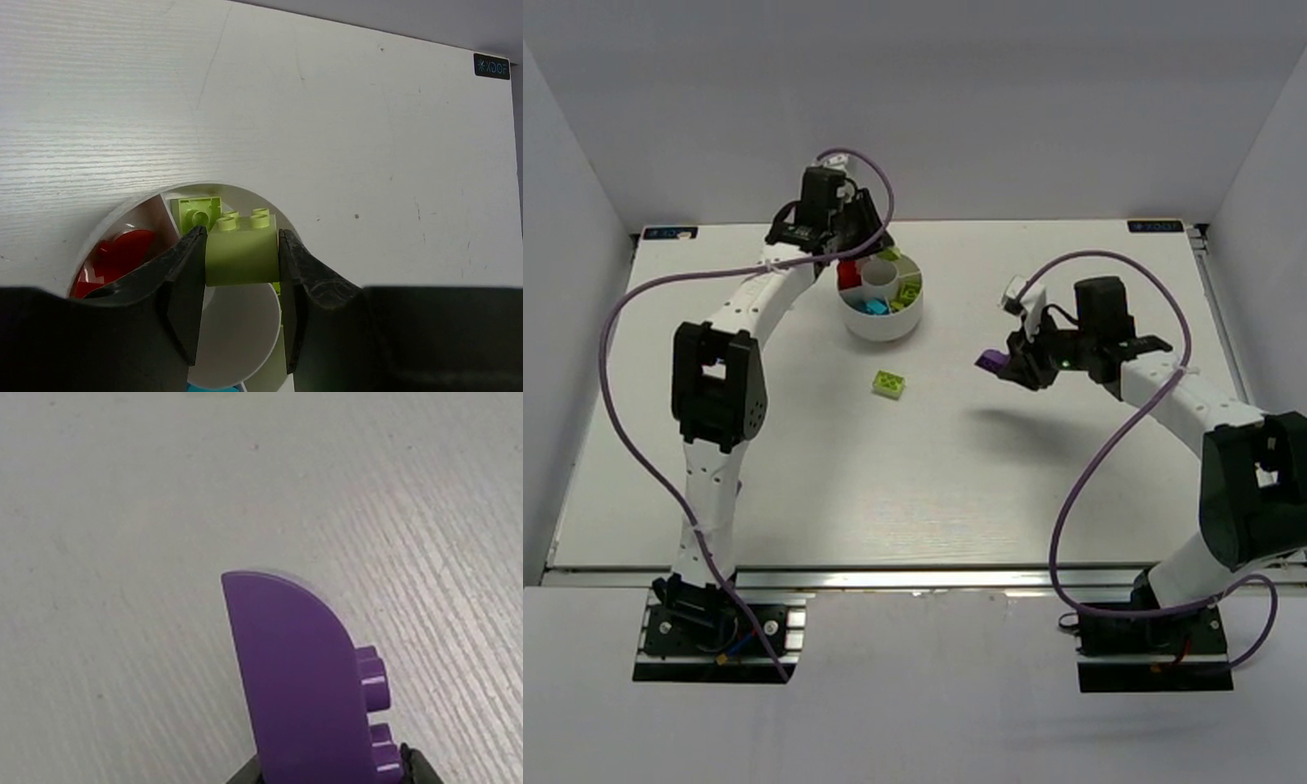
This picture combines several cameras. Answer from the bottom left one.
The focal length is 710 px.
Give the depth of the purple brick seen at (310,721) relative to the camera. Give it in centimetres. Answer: 11.5 cm.
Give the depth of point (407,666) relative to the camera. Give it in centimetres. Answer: 25.0 cm.
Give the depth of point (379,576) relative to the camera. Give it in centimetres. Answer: 26.0 cm.
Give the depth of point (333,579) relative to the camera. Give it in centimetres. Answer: 26.3 cm.
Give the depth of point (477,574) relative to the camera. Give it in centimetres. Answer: 25.4 cm.
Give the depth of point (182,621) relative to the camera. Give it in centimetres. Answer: 26.9 cm.
